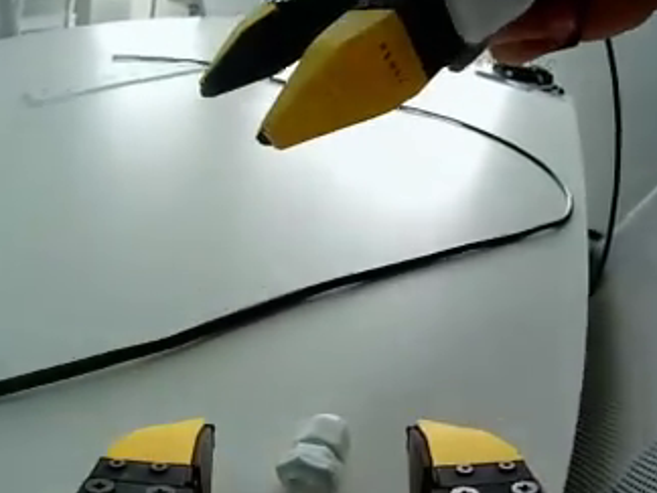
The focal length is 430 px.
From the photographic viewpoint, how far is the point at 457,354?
9.00 inches

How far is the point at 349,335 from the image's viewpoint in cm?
22.5

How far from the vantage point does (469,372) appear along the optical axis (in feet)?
0.718

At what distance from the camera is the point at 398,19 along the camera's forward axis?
11.6 cm

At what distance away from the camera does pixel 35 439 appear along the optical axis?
0.131 metres

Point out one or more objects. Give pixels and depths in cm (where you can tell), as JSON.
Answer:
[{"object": "cable", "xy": [262, 309]}, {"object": "gland", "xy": [313, 455], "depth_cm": 14.4}]

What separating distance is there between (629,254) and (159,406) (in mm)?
405

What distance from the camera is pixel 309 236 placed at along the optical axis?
295 millimetres

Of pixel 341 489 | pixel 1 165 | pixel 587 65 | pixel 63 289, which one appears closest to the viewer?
pixel 341 489

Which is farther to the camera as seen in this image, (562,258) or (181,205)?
(562,258)

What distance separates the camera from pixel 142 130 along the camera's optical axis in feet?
1.275

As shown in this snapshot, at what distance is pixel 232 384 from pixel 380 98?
135mm

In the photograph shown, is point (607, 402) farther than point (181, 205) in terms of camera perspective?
No

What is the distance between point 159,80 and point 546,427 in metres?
0.605

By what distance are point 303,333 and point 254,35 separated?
0.146 m

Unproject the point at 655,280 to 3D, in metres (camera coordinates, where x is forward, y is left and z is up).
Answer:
(0.289, -0.282, -0.031)

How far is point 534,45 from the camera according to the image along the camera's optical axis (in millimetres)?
167

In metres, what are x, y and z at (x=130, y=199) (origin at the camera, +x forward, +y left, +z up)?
(0.285, 0.142, 0.033)
